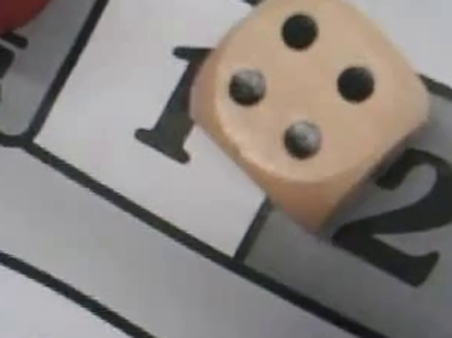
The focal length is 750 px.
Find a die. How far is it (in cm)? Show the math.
Position in the image: (308, 102)
Edges: (235, 25), (377, 167)
Span in the image = sqrt((377 - 235)^2 + (167 - 25)^2) = 201 px
Physical span: about 3.1 cm
Depth = focal length * physical span / span in the image = 750 * 3.1 / 201 = 11.6 cm
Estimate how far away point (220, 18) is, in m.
0.143
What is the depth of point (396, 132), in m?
0.111
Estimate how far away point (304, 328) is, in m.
0.139
